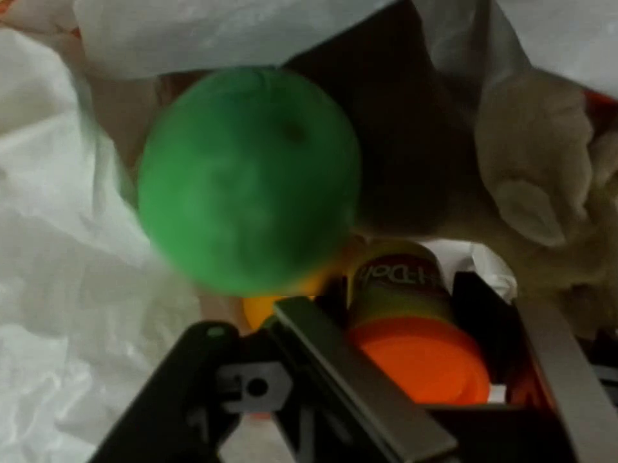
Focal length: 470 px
From the Play-Doh can located at [415, 350], how far is the green ball located at [251, 186]? (in meters) Number only.
Answer: 0.069
Say the depth of the Play-Doh can located at [415, 350]. (in meters) Number only.
Answer: 0.118
Is the point at [380, 339] farther from the camera than the green ball located at [251, 186], or is it the other way around?
Answer: green ball located at [251, 186]
Can you tell me whether the point at [416, 92] or the point at [273, 267] is closer to the camera?
Answer: point at [273, 267]
Can you tell how far the point at [608, 296] is from the camera? (in meters) Number only.
Answer: 0.174
Using depth, how far is the point at [380, 339] from the point at [595, 31]? (in meters) Number only.
Answer: 0.110
What is the distance between the point at [608, 296] and the point at [175, 70], measured point to point? (in meters) Number only.
Answer: 0.177
